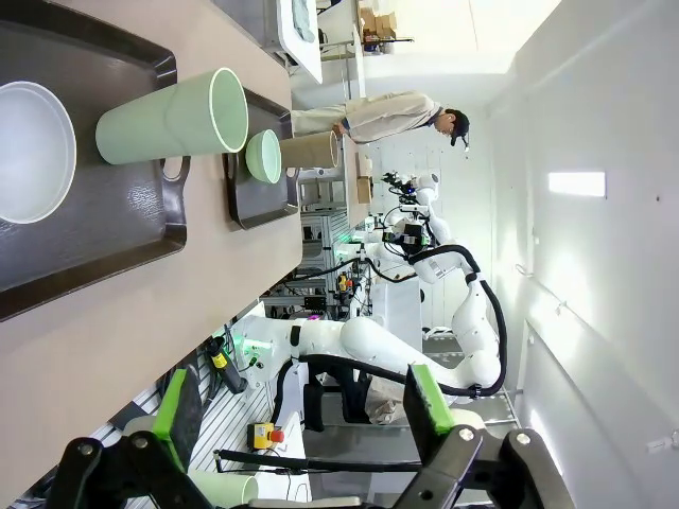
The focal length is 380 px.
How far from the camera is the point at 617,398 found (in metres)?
1.942

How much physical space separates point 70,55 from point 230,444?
3.146 feet

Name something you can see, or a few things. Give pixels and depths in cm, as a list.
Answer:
- white bowl (33,152): 26.1 cm

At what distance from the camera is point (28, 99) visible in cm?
22.8

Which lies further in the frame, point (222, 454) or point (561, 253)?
point (561, 253)

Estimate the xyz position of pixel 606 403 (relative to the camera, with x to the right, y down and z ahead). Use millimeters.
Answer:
(1925, 987, 2088)

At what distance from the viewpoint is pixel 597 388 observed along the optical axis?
223.3 centimetres

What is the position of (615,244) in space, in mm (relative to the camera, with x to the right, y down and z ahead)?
(1885, -120, 2069)

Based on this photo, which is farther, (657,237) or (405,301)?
(405,301)

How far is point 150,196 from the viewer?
1.523ft

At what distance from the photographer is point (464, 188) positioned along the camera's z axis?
4.942 meters

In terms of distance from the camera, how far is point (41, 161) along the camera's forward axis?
0.266 metres

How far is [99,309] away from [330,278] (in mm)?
2175

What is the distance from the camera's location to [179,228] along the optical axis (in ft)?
1.676

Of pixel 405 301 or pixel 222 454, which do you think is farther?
pixel 405 301

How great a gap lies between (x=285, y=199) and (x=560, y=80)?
2.852m

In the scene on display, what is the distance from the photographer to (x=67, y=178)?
0.899 ft

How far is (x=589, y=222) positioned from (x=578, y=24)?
1499 mm
